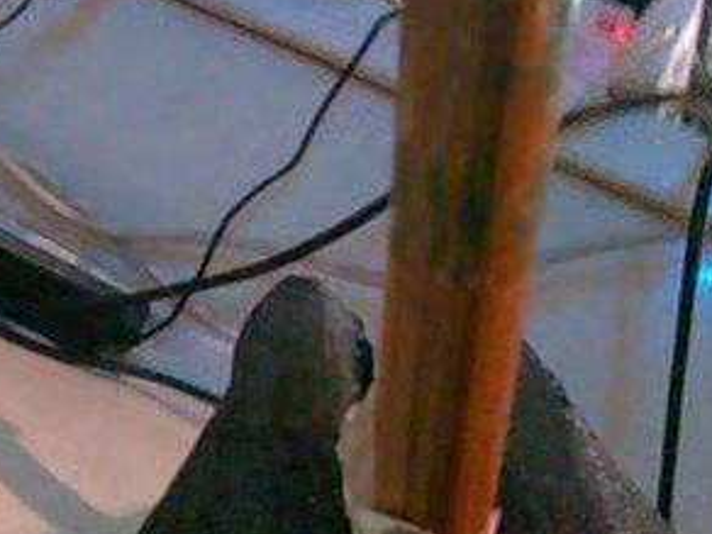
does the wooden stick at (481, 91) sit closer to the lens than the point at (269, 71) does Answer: yes
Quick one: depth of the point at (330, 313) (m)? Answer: approx. 0.089 m
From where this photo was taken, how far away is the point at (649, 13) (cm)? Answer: approx. 51.2 cm
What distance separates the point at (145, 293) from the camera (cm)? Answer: approx. 49.7 cm
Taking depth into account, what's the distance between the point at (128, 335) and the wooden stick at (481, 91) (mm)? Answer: approx. 488 mm
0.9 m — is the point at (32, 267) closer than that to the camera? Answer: yes
